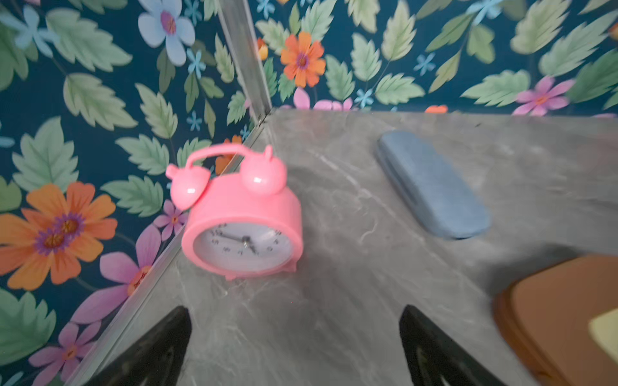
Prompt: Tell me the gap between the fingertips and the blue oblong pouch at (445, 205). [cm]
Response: 19.2 centimetres, roughly.

